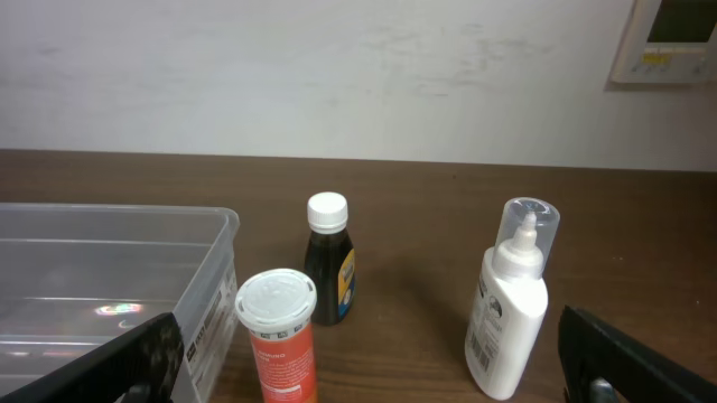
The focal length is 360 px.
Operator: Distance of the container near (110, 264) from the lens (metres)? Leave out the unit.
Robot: 0.31
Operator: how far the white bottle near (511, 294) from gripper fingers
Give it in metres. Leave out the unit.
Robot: 0.15
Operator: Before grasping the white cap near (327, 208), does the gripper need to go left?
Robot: Yes
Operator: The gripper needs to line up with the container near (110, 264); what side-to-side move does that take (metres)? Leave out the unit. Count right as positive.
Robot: -0.21
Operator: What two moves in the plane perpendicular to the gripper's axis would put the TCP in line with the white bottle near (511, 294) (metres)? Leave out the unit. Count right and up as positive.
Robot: [0.09, -0.07]
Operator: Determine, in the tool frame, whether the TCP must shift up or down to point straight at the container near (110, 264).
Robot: down
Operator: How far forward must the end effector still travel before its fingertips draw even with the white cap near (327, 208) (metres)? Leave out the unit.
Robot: 0.17
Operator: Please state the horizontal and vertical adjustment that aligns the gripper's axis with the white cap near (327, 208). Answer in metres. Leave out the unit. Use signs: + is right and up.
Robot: [-0.02, -0.04]
